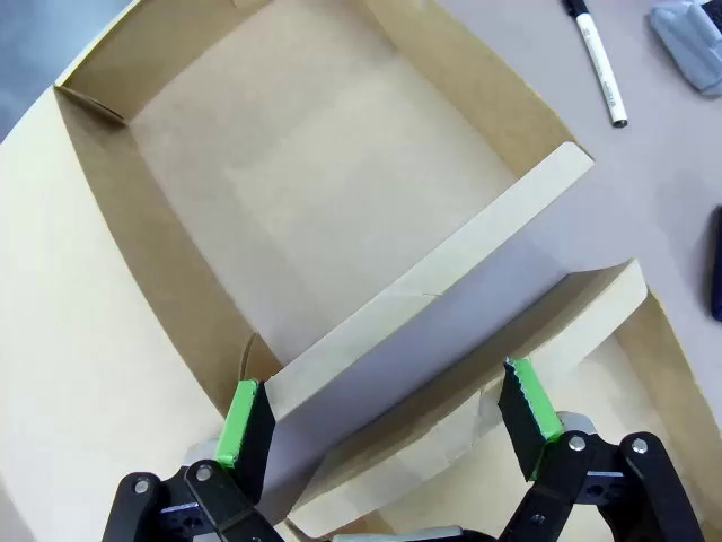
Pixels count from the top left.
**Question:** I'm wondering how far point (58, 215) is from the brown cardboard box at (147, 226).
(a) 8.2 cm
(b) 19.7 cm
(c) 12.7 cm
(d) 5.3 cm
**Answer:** d

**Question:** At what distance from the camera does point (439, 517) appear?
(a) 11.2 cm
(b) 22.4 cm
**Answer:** b

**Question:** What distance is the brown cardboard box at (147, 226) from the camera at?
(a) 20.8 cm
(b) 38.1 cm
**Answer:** a

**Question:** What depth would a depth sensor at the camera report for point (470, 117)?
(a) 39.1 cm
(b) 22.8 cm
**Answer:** b

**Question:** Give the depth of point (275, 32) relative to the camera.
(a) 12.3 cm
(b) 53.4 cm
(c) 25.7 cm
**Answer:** c

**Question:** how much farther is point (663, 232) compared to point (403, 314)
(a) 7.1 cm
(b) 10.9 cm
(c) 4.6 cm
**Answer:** a

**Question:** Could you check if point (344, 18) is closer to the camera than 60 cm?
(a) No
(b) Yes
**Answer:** b

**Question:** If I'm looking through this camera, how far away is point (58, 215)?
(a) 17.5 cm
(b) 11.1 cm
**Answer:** a

